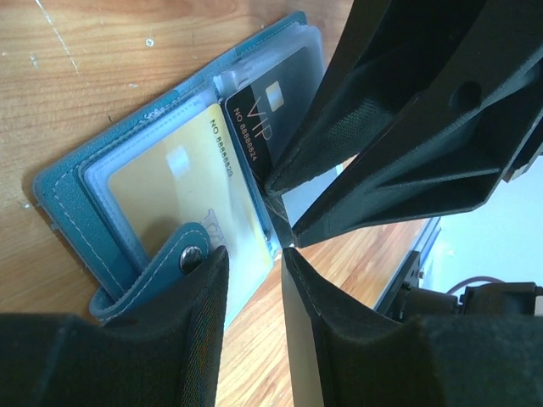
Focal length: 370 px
Looking through the camera, the snap strap at pixel (173, 264) is about 11.8 cm away.
Looking through the camera, the yellow card at pixel (168, 178) is about 12.2 cm away.
Looking through the camera, the black card at pixel (271, 110) is about 15.9 cm away.
